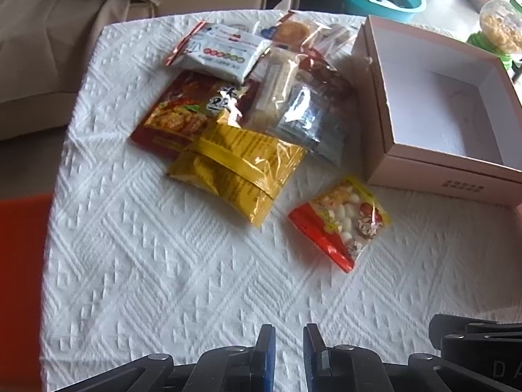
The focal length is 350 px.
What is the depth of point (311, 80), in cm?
35.8
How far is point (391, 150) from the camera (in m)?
0.281
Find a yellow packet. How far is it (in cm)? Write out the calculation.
Position in the image: (240, 165)
Opposite edges: (196, 138), (281, 188)
Span in the image = sqrt((281 - 196)**2 + (188 - 138)**2) = 99 px
Physical span ~ 8.7 cm
Distance = focal length * physical span / span in the image = 350 * 8.7 / 99 = 30.8 cm
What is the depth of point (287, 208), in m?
0.318
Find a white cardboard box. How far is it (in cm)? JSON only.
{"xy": [445, 124], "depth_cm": 38.2}
